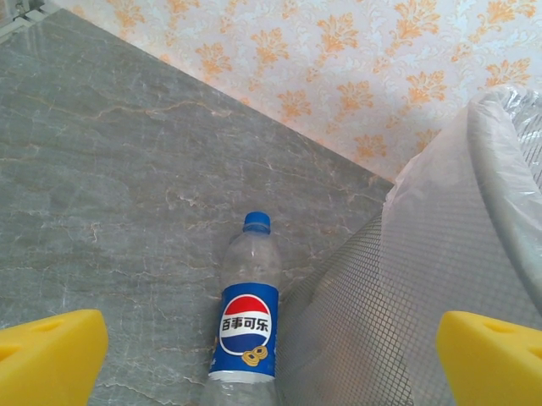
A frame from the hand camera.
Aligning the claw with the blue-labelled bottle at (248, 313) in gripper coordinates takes 2.0 cm to the left and 14.3 cm down.
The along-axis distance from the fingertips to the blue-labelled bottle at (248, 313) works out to 15.3 cm.
